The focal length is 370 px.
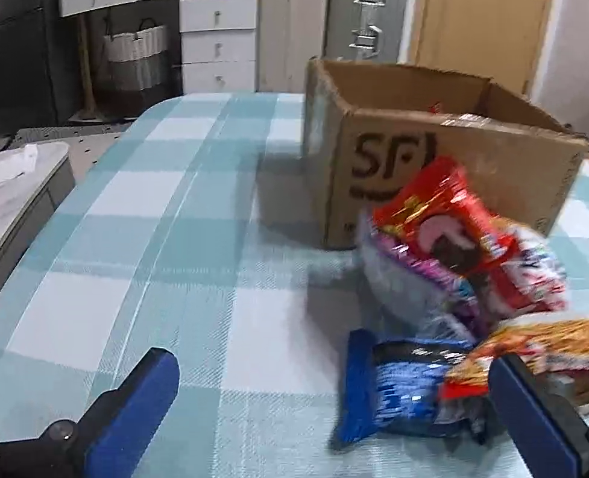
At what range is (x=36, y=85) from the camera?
171.8 cm

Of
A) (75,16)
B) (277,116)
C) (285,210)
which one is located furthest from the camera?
(75,16)

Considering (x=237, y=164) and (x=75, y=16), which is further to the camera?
(x=75, y=16)

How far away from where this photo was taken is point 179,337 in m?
0.245

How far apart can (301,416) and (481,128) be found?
0.243m

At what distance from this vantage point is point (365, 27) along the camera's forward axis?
5.764 feet

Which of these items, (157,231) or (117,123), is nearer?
(157,231)

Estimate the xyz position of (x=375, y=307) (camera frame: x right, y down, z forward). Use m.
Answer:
(0.061, 0.052, 0.272)

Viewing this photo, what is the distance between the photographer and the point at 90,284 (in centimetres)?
27.9

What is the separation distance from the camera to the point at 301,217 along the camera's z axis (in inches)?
14.12

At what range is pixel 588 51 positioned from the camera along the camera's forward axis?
190.5 cm

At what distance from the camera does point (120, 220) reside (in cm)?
34.9

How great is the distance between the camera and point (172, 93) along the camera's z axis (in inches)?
83.70

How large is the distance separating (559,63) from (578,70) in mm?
285

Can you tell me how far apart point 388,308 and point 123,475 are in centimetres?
21.7

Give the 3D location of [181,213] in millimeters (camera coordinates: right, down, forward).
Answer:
(-114, -26, 359)

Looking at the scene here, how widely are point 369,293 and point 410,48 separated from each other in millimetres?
2819

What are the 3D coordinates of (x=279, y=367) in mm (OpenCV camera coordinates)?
(-11, 83, 230)

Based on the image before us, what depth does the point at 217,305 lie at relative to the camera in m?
0.270

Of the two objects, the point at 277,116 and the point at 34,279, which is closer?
the point at 34,279

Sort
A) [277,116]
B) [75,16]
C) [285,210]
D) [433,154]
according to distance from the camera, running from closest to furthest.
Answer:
[433,154], [285,210], [277,116], [75,16]

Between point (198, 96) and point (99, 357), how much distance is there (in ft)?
1.795

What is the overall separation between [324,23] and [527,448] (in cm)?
209.2
